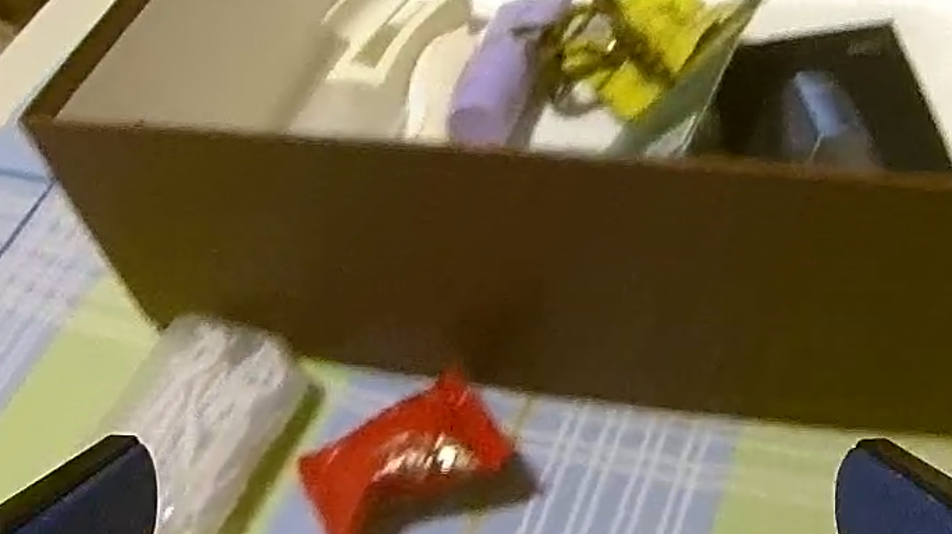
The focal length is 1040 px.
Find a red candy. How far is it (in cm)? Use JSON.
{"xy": [411, 467], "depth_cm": 31.7}
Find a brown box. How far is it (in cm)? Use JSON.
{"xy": [571, 294], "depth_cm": 31.0}
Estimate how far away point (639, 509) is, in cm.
31.9
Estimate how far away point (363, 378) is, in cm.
38.0
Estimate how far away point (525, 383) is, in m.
0.357
